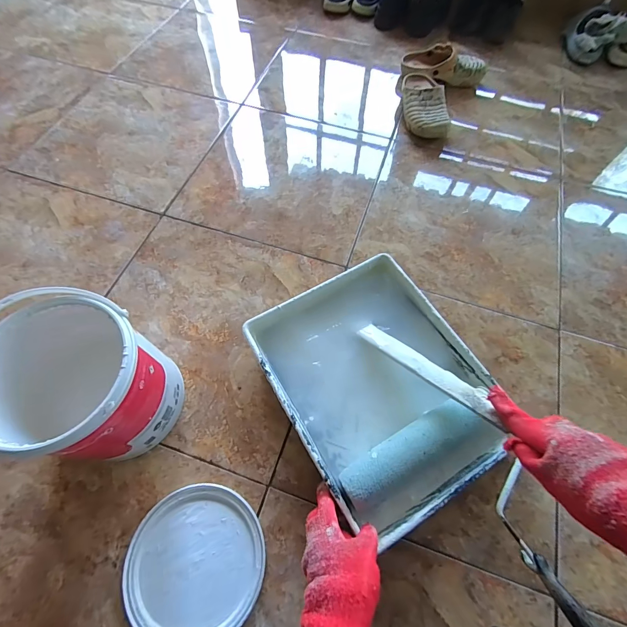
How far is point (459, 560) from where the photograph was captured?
446 mm

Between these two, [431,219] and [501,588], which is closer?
[501,588]

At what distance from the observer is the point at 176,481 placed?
0.479 m

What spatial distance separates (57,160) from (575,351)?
1147 mm

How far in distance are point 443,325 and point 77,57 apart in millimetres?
1242

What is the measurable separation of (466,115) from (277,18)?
717 mm

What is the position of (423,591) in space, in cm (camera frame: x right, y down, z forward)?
(14.3, 36.2, 43.0)

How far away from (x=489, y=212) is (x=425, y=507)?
60.3 centimetres

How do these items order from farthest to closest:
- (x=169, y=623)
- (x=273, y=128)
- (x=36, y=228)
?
(x=273, y=128), (x=36, y=228), (x=169, y=623)

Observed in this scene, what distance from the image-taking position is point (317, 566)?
0.344 meters

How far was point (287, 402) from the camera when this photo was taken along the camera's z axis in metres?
0.466

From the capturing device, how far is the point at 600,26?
923 mm

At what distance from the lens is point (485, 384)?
0.491 m

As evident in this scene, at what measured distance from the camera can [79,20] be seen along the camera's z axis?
1045 millimetres

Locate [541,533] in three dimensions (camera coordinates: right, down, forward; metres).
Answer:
(0.318, 0.307, 0.462)

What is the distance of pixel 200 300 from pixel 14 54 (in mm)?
1036

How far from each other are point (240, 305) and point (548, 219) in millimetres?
672

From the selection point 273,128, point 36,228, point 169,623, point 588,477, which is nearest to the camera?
point 588,477

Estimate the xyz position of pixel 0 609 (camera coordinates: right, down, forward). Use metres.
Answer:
(-0.393, 0.371, 0.415)

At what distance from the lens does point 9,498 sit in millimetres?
468

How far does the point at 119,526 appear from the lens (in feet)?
1.495

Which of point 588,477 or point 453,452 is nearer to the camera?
point 588,477

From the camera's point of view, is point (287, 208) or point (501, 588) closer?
point (501, 588)
